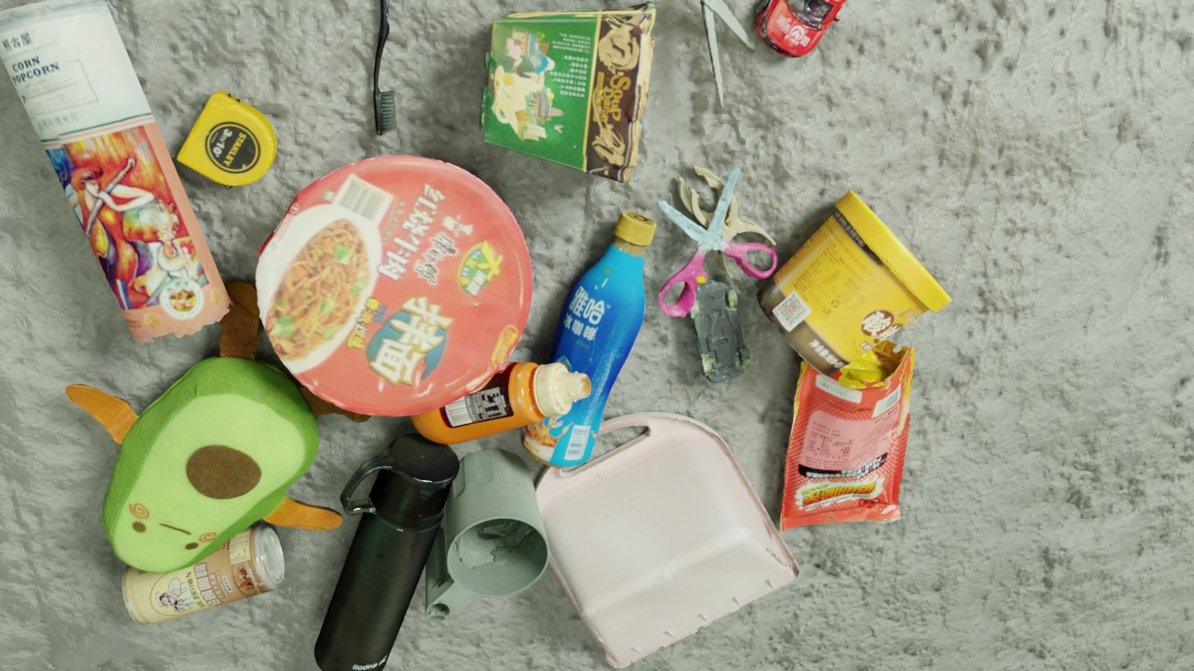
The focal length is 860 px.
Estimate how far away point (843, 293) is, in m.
0.640
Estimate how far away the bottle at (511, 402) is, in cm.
67.7
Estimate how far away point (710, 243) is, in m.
0.670
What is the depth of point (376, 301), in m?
0.599
